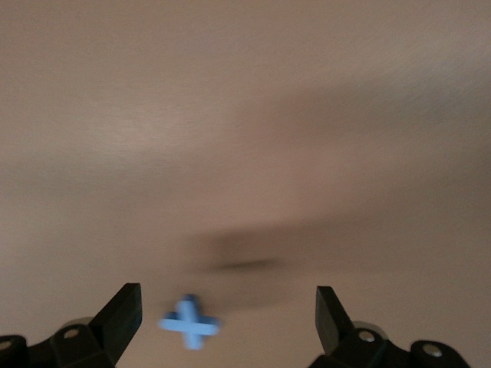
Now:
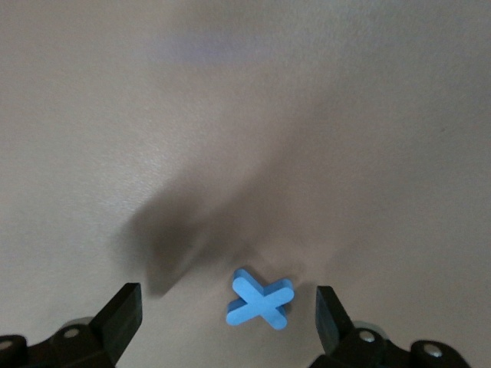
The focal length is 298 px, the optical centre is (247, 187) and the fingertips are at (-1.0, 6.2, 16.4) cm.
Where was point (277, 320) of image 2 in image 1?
[193, 342]
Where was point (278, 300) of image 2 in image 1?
[202, 330]
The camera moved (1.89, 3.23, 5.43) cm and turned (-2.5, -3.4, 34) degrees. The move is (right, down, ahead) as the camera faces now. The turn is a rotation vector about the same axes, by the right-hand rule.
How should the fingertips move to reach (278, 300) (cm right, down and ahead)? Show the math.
In image 1: (202, 330)
Lens distortion: small, but there's too little parallax to triangulate reliably
Depth by eye ≈ 15.1 cm
Right of the camera = (x − centre x) × depth ÷ focal length = (278 − 247) × 15.1 ÷ 298 = 1.6 cm
Down from the camera = (y − centre y) × depth ÷ focal length = (300 − 187) × 15.1 ÷ 298 = 5.7 cm
Offset = (right, down, depth) − fingertips = (1.6, 5.7, 15.1) − (-1.0, 6.2, 16.4) = (2.6, -0.5, -1.3) cm
Between the fingers? maybe
